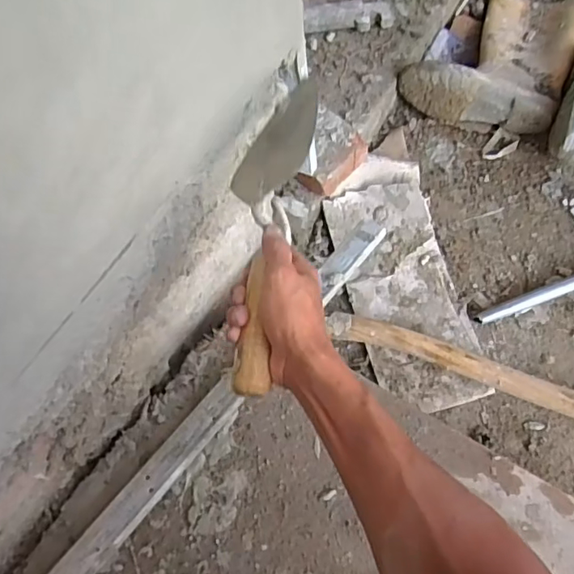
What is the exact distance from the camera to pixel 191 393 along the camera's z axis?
0.67 m

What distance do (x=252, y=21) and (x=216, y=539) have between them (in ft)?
1.73

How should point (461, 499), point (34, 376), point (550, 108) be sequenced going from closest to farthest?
point (461, 499), point (34, 376), point (550, 108)

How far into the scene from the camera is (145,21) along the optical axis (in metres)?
0.41

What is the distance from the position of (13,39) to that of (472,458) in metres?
0.56

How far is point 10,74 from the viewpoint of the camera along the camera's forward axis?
0.33 meters

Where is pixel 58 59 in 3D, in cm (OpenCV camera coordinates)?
(-14.2, -14.2, 35.8)

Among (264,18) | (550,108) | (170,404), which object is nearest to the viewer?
(264,18)

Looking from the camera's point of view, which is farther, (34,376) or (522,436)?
(522,436)

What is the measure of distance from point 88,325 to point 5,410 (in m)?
0.09

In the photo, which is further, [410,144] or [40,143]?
[410,144]

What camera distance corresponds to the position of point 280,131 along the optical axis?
539 millimetres

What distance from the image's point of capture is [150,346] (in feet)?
2.16

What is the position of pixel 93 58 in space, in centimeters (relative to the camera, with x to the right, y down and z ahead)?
(-12.8, -15.2, 38.0)

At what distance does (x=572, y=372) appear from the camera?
2.265 feet

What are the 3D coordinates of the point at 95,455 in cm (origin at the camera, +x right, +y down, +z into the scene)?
(-22.2, 19.8, 64.6)

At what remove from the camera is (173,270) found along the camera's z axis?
1.958 ft

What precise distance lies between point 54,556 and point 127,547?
78 millimetres

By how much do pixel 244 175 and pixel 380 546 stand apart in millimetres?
345

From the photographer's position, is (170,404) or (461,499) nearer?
(461,499)

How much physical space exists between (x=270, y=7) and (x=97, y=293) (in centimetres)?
31.7

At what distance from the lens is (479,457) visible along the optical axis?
58.5 cm

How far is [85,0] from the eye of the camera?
0.36 metres
